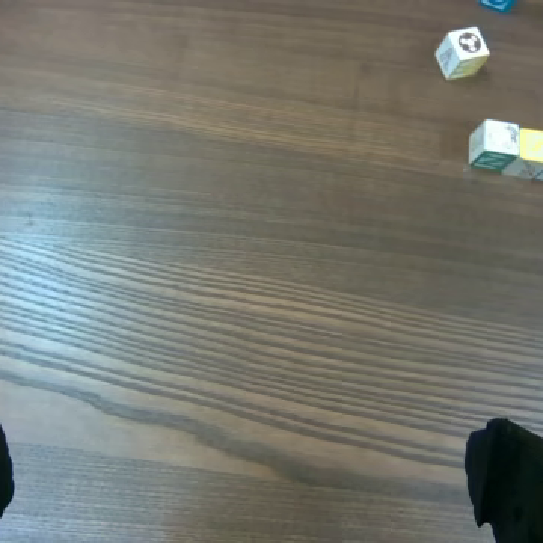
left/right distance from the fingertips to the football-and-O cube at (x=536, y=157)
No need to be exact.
0.24 metres to the right
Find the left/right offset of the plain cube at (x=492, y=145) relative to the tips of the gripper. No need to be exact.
0.21 metres to the right
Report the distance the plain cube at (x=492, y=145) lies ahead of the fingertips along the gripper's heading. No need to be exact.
0.34 metres
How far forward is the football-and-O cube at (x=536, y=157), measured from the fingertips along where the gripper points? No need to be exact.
0.34 metres
